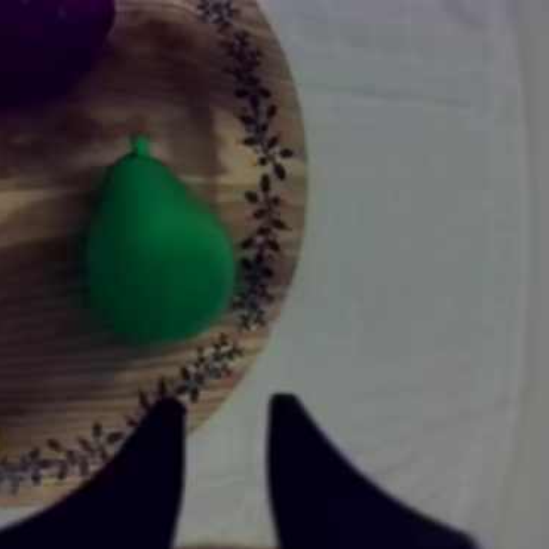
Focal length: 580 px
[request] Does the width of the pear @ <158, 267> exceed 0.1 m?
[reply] no
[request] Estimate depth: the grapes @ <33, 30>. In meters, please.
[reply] ~0.194 m
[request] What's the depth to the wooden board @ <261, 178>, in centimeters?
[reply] ~28.0 cm
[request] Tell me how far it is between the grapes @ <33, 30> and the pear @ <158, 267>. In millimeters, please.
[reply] ~105 mm
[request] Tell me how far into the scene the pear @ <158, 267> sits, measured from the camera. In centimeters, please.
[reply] ~21.8 cm
